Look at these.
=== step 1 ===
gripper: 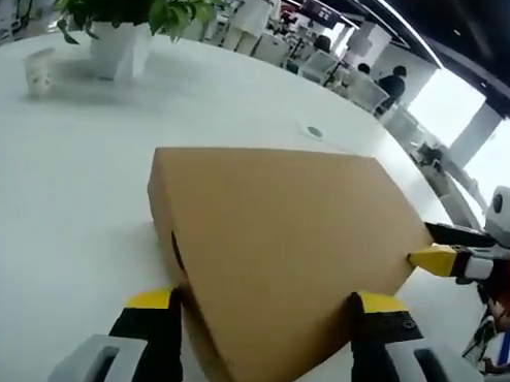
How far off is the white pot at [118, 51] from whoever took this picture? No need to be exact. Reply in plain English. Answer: About 29 cm.
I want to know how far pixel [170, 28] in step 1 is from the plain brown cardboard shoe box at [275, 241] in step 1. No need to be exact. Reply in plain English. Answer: Estimated: 41 cm.
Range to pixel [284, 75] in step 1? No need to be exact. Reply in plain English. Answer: Maybe 82 cm.
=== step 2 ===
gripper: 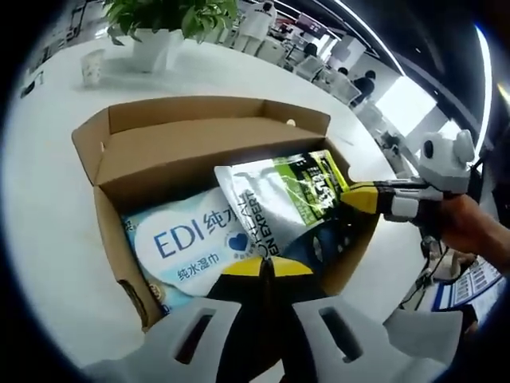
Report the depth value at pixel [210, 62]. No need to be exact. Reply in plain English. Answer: Approximately 46 cm.
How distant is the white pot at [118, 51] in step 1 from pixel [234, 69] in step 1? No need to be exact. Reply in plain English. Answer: Estimated: 39 cm.
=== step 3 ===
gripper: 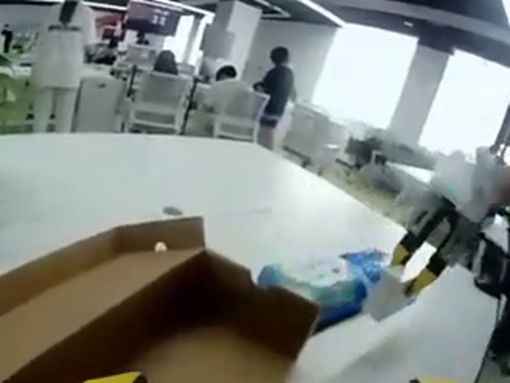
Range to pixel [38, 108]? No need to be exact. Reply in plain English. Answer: Around 232 cm.
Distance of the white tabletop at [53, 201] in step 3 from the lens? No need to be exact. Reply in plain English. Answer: Close to 55 cm.
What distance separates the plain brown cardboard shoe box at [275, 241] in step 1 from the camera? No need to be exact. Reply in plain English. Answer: I'd say 12 cm.
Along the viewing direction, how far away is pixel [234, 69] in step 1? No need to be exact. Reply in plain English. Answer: Roughly 62 cm.
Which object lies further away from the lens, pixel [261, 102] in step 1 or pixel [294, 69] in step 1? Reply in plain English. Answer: pixel [294, 69] in step 1
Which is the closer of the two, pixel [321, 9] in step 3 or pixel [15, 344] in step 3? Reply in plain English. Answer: That would be pixel [15, 344] in step 3.
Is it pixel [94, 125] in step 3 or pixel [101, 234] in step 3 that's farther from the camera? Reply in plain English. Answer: Probably pixel [94, 125] in step 3.
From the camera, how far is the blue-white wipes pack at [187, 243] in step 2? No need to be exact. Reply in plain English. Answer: Depth: 11 cm.
